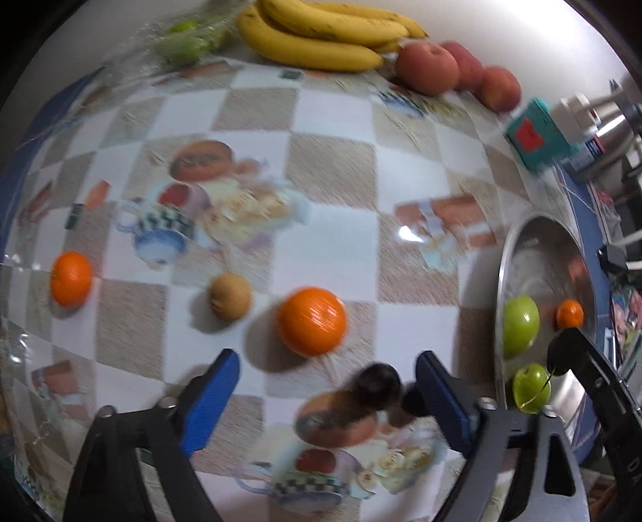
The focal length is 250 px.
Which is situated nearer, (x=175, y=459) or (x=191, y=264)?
(x=175, y=459)

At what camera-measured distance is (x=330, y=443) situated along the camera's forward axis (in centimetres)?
13.1

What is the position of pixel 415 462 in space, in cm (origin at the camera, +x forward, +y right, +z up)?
(13.5, 6.5, -13.0)

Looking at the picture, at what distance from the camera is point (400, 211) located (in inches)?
6.46

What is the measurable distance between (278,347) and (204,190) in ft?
0.38

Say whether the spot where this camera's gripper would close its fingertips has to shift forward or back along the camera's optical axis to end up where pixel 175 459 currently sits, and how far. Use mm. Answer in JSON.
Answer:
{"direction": "back", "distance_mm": 87}

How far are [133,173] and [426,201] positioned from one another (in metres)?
0.23

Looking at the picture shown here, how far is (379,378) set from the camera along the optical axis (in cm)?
12.3

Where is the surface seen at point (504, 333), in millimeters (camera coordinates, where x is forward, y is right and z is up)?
(138, 127, -36)

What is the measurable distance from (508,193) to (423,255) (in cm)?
14.9

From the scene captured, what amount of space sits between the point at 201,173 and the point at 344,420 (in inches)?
7.51

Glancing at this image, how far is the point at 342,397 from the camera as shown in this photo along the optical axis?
0.451 feet

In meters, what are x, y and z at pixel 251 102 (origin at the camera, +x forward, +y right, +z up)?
(0.163, -0.063, 0.154)

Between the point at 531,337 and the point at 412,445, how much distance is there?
118mm

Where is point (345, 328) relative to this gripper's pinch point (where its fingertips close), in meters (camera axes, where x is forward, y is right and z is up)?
(-0.006, 0.011, 0.012)

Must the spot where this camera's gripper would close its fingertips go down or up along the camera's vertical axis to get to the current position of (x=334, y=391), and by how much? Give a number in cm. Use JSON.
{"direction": "down", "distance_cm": 3.0}

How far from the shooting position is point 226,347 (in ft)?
0.43

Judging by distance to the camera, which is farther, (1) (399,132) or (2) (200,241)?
(1) (399,132)

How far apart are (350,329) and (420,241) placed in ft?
0.26

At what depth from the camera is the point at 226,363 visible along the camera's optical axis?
9.7cm

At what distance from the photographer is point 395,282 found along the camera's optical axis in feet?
0.51

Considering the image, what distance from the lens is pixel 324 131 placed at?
166 mm

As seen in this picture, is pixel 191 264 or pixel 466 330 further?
pixel 466 330

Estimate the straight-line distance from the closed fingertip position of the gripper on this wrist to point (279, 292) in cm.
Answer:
4.2

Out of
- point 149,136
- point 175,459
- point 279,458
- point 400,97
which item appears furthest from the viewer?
point 400,97

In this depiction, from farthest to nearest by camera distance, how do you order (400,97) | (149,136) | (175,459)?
(400,97) → (149,136) → (175,459)

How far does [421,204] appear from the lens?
0.17m
